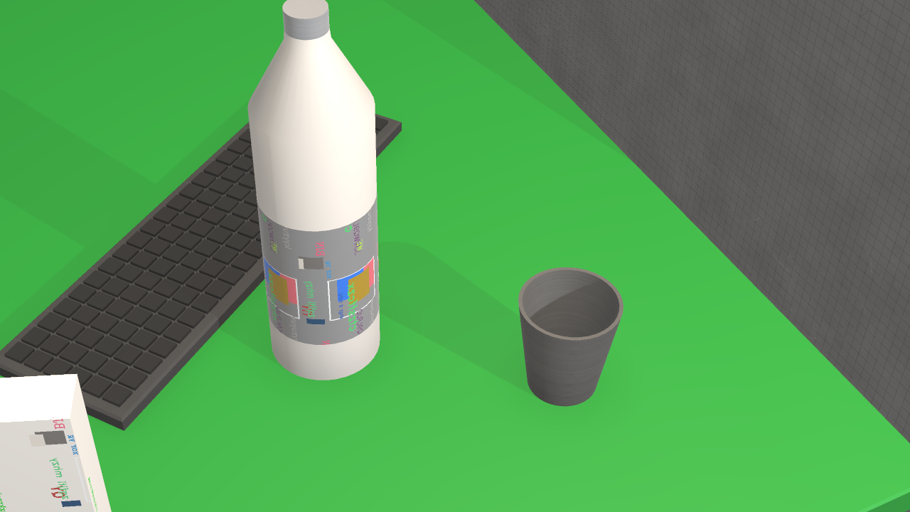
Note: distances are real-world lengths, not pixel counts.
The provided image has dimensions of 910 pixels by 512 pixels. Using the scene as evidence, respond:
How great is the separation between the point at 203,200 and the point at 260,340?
0.171m

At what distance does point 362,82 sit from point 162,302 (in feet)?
0.940

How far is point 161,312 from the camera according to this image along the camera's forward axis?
1.051 metres

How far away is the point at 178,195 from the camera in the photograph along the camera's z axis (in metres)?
1.162

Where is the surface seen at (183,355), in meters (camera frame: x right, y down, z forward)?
(-0.214, 0.078, 1.022)

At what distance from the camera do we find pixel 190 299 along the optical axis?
106.3 centimetres

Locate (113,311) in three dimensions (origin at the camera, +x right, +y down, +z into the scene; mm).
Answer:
(-277, 45, 1051)

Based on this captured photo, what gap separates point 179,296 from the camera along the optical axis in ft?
3.495

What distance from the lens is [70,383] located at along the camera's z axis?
79.0 centimetres

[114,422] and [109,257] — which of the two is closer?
[114,422]

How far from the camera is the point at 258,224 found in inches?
44.88

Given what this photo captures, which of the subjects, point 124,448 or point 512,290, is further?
point 512,290

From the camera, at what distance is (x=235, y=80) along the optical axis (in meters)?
1.330

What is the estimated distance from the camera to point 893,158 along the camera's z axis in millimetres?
1071

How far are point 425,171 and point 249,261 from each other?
0.211 m

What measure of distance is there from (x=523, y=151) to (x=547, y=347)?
338 mm
